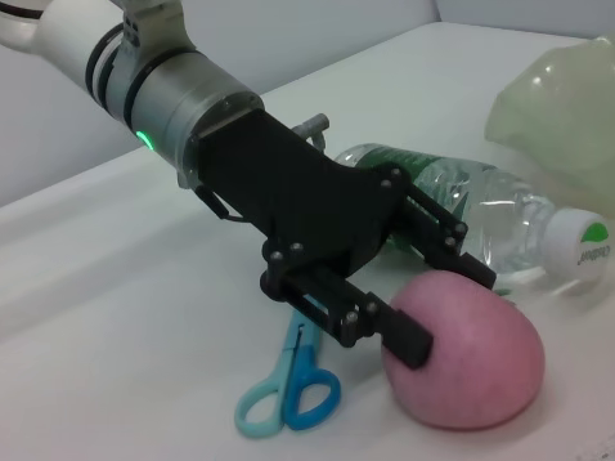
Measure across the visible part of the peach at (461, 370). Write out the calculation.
Physical size ≈ 5.9 cm
Opposite edges: (451, 429), (478, 285)
Apparent size = √((478 - 451)² + (429 - 285)²) = 147 px
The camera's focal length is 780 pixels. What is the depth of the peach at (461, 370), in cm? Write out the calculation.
Distance = focal length · physical size / apparent size = 780 · 5.9 / 147 = 31.3 cm
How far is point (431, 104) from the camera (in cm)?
68.6
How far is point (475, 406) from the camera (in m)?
0.305
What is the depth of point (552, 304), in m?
0.381
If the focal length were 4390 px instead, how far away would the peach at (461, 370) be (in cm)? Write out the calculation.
Distance = focal length · physical size / apparent size = 4390 · 5.9 / 147 = 176.2 cm
